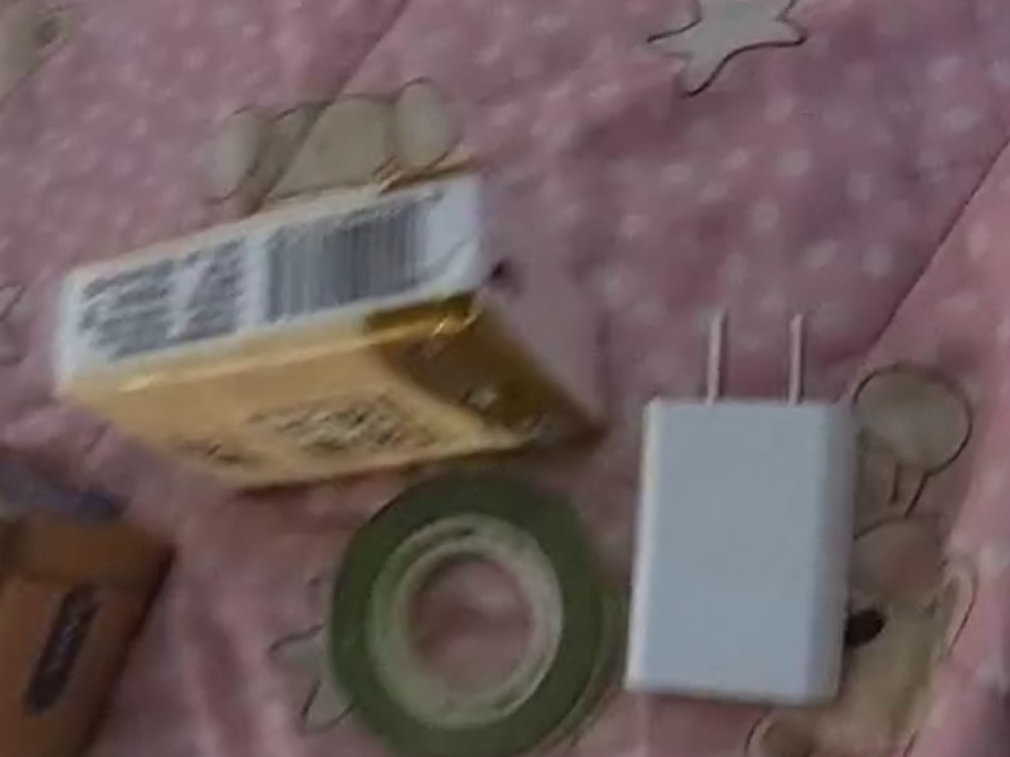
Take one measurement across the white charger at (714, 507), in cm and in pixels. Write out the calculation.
True size ≈ 3.1 cm
Opposite edges: (637, 503), (853, 516)
Apparent size = sqrt((853 - 637)^2 + (516 - 503)^2) = 216 px
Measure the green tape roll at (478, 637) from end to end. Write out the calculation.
True size ≈ 4.9 cm
Opposite edges: (404, 489), (531, 754)
Apparent size = sqrt((531 - 404)^2 + (754 - 489)^2) = 294 px
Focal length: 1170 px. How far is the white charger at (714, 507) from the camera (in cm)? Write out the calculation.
Depth = focal length * true size / apparent size = 1170 * 3.1 / 216 = 16.8 cm
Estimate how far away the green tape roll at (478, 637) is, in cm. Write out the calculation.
Depth = focal length * true size / apparent size = 1170 * 4.9 / 294 = 19.5 cm
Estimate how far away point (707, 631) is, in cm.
16.0
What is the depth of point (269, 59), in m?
0.231
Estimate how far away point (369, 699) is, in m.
0.196
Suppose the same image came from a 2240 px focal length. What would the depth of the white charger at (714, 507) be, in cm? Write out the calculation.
Depth = focal length * true size / apparent size = 2240 * 3.1 / 216 = 32.1 cm
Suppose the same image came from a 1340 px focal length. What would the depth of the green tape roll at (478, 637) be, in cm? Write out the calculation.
Depth = focal length * true size / apparent size = 1340 * 4.9 / 294 = 22.3 cm
